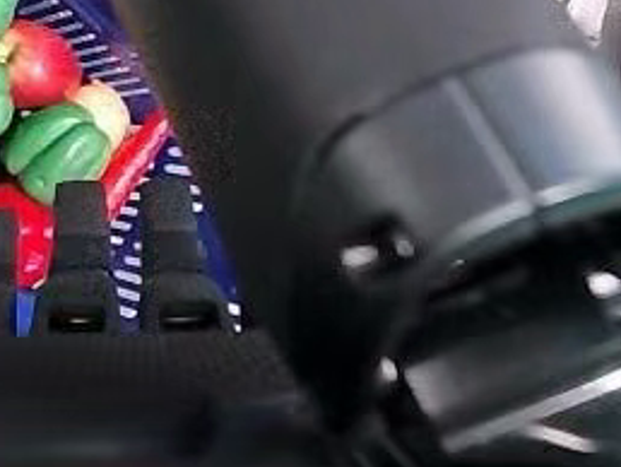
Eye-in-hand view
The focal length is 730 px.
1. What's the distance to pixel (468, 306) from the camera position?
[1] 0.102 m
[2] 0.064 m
[2] 0.064 m
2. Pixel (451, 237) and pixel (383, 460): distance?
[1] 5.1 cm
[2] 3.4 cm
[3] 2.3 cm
[3] 2.3 cm
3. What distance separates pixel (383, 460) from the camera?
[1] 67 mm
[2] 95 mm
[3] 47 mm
[1] 67 mm
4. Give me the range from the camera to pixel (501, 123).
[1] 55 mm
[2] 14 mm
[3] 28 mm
[1] 55 mm
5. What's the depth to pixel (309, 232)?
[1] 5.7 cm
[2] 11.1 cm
[1] 5.7 cm
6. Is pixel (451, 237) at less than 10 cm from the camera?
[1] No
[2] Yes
[2] Yes
